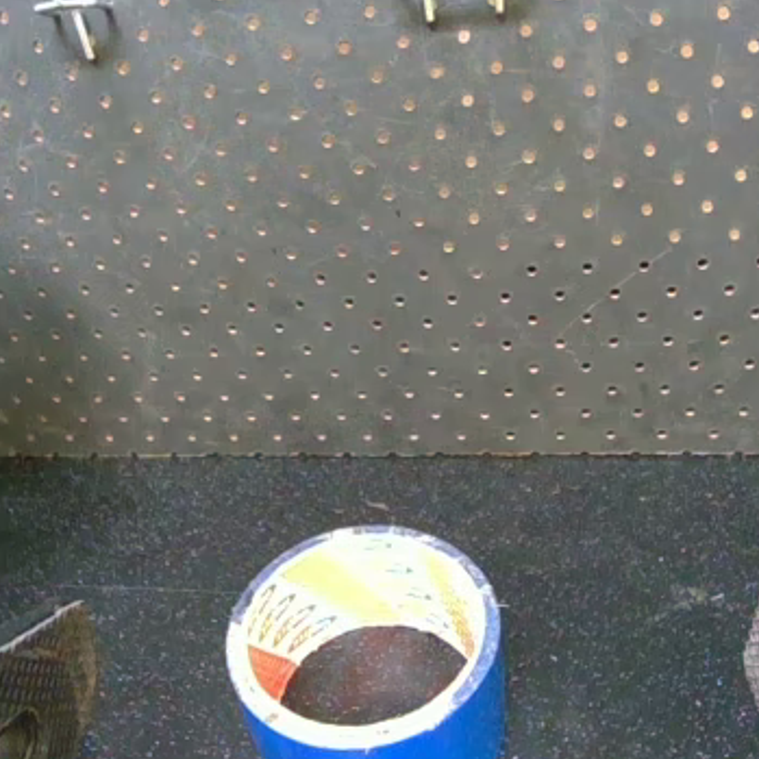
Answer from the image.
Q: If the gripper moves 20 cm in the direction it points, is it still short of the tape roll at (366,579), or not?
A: Nope.
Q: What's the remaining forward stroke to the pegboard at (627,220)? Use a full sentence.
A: For the fingertips to be even with the pegboard at (627,220), the arm must advance 25.0 cm.
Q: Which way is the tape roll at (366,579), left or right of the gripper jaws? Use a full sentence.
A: The side of the gripper that the tape roll at (366,579) is on is the left.
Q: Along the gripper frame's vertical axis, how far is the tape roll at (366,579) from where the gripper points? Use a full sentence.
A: For the arm to point straight at the tape roll at (366,579), its up/down shift in the gripper's frame is 12.2 cm down.
